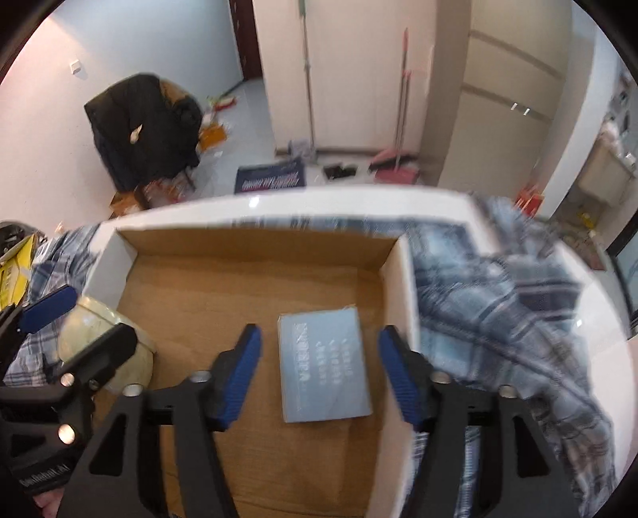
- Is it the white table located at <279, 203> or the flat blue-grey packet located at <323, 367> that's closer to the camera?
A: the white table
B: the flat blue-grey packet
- B
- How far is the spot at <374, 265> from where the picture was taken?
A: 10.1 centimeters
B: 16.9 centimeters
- B
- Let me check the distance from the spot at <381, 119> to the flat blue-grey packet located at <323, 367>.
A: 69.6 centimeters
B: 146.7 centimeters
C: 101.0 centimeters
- B
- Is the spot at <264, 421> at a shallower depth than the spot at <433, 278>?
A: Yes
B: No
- A
